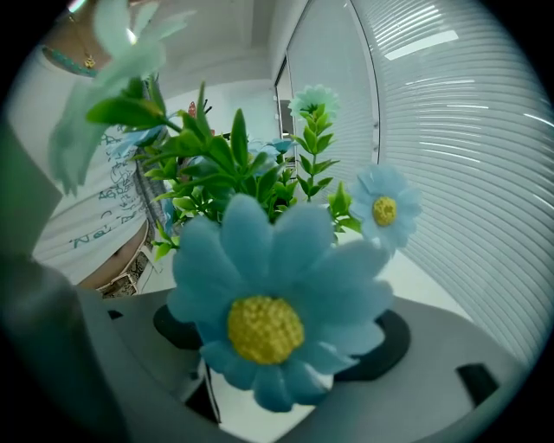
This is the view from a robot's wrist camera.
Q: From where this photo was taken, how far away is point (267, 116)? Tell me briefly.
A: Around 76.5 in.
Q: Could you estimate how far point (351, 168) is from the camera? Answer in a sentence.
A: I'd estimate 25.3 in.
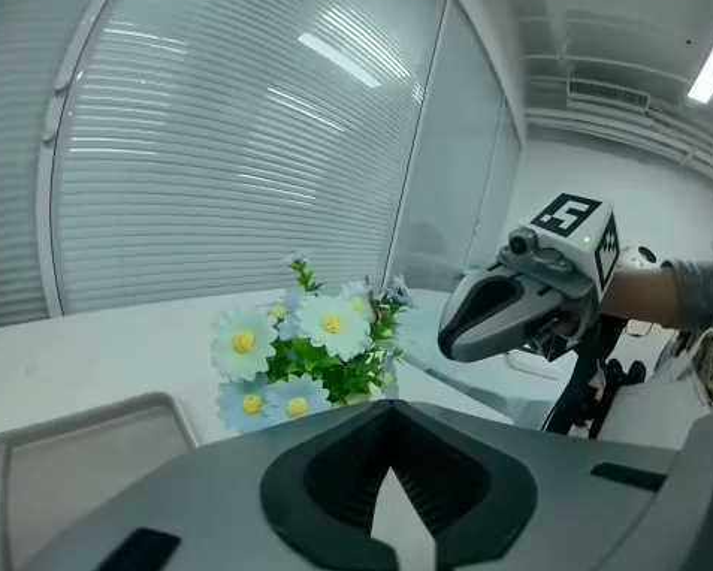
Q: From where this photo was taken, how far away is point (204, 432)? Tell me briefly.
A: Around 7.5 in.
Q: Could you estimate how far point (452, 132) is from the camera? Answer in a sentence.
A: I'd estimate 40.6 in.
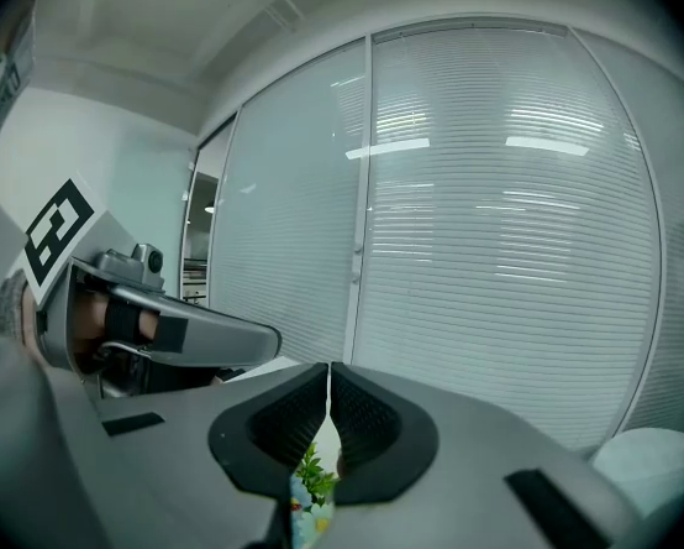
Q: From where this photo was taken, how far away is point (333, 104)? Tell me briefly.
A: Around 27.3 in.
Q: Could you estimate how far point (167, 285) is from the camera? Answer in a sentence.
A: I'd estimate 59.6 in.
